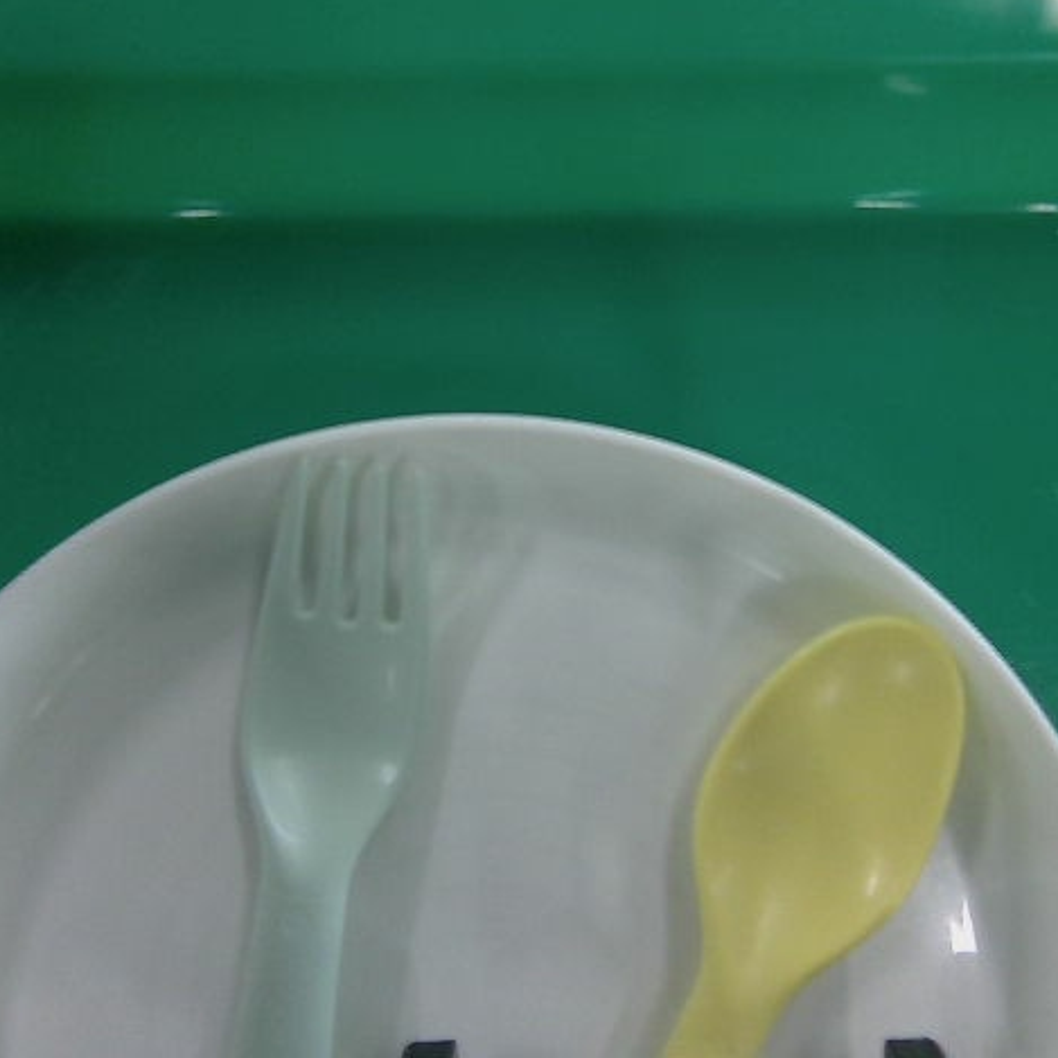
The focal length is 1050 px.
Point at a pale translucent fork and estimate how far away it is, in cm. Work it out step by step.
Position in the image: (332, 707)
Endpoints: (239, 751), (405, 766)
Apparent size = sqrt((405 - 239)^2 + (766 - 751)^2) = 167 px
Actual size: about 2.4 cm
Distance from the camera = focal length * actual size / apparent size = 1050 * 2.4 / 167 = 15.1 cm
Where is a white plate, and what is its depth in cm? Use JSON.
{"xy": [628, 578], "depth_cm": 15.5}
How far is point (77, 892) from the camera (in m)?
0.155
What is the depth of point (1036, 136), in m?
0.145
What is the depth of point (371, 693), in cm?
15.3
